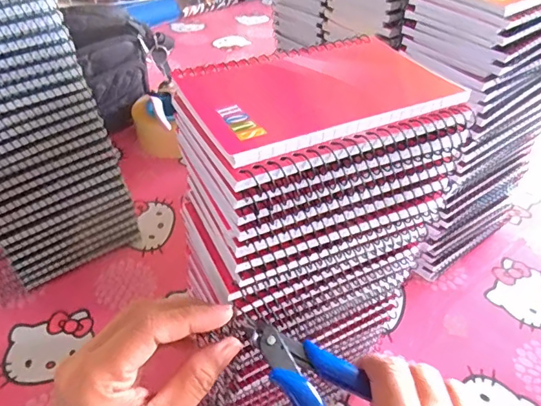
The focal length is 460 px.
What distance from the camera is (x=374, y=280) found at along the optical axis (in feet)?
0.983

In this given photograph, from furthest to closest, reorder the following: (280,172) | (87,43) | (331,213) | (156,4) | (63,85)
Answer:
(156,4), (87,43), (63,85), (331,213), (280,172)

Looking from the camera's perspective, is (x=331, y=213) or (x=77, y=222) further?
(x=77, y=222)

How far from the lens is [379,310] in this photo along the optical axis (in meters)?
0.337

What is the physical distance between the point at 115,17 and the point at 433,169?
1.832ft

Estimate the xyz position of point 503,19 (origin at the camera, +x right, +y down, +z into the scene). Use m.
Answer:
(0.168, -0.132, 0.332)

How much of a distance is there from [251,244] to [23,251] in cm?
33.0

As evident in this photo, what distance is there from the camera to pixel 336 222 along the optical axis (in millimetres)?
240

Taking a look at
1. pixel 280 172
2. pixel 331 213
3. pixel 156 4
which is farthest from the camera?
pixel 156 4

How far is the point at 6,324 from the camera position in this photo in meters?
0.446

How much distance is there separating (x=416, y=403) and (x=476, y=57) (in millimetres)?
271

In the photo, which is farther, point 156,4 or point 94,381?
point 156,4

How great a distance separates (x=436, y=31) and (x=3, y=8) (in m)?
0.334

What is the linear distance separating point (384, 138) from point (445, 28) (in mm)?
214

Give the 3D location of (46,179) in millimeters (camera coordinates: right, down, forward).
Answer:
(-209, -22, 429)

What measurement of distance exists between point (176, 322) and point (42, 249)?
30.4 centimetres

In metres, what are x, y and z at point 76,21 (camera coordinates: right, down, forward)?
(-0.253, -0.237, 0.602)

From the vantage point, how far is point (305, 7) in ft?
1.824

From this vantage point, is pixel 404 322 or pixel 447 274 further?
pixel 447 274

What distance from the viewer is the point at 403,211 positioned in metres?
0.259

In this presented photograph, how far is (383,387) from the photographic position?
216 millimetres

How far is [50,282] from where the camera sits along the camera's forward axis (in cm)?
48.7

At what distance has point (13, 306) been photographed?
18.12 inches
